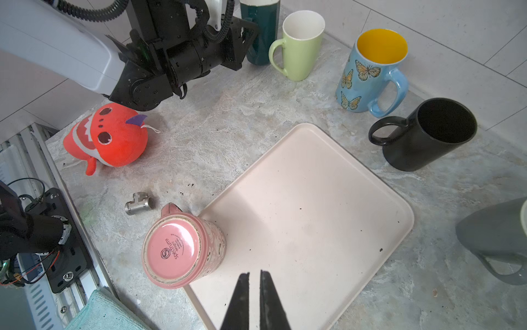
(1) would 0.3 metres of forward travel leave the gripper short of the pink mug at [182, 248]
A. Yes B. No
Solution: B. No
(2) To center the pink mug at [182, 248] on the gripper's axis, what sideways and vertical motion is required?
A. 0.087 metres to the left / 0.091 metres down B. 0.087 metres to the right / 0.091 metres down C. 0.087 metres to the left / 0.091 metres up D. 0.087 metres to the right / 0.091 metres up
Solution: A. 0.087 metres to the left / 0.091 metres down
